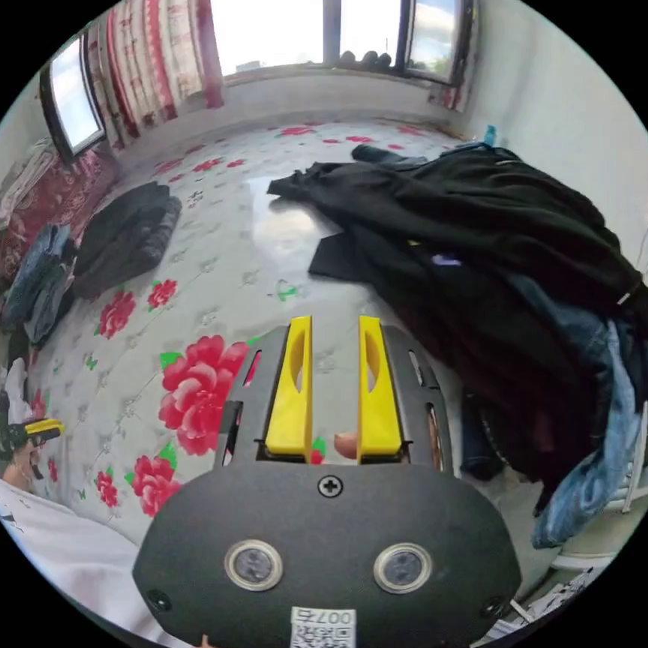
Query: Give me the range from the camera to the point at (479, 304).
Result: 22.8 cm.
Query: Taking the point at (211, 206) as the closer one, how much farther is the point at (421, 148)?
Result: 29.4 cm.
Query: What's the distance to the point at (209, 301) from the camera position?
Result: 41.7 cm.
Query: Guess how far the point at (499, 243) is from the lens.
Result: 21.3 cm.
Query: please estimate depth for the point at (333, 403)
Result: 32.5 cm.
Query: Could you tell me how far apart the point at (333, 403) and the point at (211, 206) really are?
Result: 71.0 cm.
